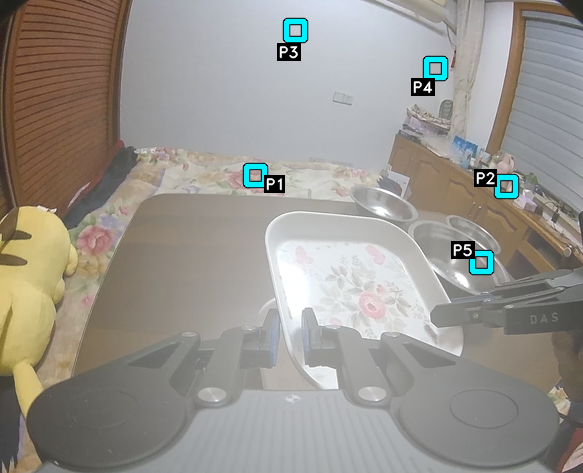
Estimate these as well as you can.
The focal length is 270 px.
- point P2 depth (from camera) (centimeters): 127
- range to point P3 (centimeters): 145
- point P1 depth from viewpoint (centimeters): 121
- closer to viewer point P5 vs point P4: point P5
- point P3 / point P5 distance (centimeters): 196
